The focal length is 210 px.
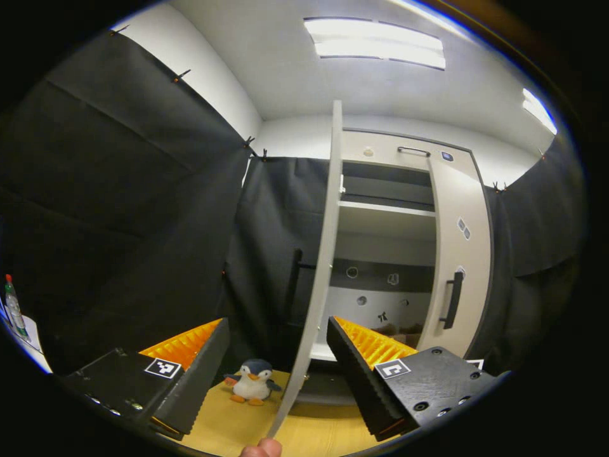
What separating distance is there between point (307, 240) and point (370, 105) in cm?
190.0

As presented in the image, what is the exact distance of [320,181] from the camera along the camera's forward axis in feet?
3.628

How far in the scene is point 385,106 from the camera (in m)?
1.713

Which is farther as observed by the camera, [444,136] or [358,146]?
[444,136]

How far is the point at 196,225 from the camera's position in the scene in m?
0.759

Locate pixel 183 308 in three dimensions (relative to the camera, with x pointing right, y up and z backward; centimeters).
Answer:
(-48.9, -37.6, -66.0)

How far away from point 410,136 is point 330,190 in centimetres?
54.9

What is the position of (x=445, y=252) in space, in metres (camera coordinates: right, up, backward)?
(0.321, -0.060, -0.376)

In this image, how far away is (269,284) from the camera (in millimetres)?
932

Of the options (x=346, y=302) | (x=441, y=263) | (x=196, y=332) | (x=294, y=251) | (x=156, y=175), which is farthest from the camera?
(x=294, y=251)

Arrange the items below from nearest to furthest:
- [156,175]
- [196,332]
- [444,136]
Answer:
[196,332] → [156,175] → [444,136]

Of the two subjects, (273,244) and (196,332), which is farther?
(273,244)

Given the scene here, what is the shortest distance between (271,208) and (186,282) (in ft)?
1.955

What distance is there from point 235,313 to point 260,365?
0.485 m

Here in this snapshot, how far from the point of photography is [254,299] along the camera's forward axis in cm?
90.1

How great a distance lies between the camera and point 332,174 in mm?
260

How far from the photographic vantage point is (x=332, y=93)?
1.656 metres

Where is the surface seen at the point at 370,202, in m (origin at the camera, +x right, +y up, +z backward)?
(0.182, 0.080, -0.536)

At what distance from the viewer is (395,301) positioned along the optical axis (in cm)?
67.3

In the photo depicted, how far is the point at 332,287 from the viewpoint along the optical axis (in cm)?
73.2

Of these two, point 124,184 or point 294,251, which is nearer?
point 124,184

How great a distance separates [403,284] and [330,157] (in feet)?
2.104

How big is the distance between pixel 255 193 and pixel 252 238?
0.928ft
